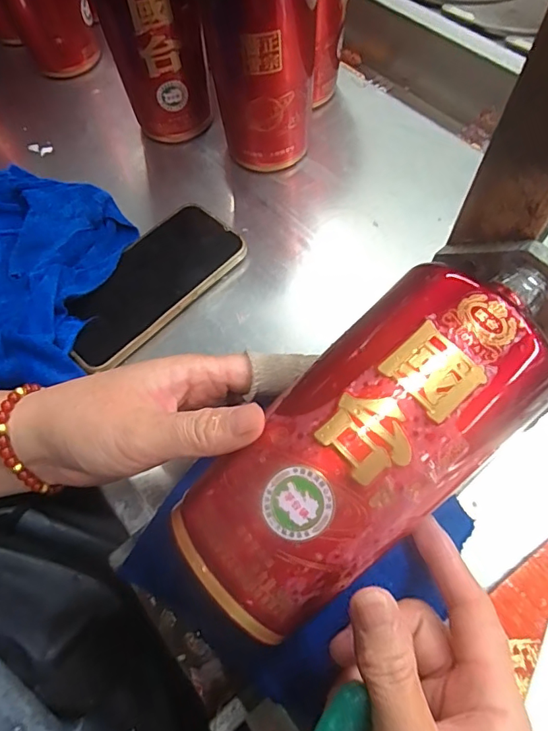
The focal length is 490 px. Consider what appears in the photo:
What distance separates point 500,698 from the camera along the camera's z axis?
0.193m

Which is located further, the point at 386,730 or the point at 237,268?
the point at 237,268

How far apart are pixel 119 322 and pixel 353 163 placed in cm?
25.4

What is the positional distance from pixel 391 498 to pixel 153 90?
0.393 meters

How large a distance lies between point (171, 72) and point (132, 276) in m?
0.178

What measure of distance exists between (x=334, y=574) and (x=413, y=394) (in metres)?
0.078

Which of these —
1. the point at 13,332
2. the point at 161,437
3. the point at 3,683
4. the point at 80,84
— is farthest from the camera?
the point at 80,84

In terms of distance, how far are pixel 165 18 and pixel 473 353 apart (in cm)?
34.9

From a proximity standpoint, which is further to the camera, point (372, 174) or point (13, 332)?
point (372, 174)

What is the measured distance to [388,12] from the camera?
47.4 centimetres

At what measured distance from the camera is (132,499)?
1.026 ft

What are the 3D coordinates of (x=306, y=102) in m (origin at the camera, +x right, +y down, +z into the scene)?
(0.026, -0.215, 0.388)

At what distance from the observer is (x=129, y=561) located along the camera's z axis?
262mm

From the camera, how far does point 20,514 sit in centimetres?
37.3

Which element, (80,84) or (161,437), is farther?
(80,84)

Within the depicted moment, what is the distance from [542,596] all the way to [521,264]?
181mm

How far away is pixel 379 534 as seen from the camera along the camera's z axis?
0.646 ft

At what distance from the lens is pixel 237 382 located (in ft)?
0.842

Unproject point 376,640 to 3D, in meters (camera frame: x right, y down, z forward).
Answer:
(0.037, 0.100, 0.185)

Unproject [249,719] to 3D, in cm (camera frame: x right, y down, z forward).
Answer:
(-1.2, 16.4, 23.6)

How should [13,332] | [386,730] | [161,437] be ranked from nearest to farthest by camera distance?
[386,730] → [161,437] → [13,332]

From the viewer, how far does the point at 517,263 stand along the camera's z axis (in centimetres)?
23.2

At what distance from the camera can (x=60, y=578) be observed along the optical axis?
0.327 metres
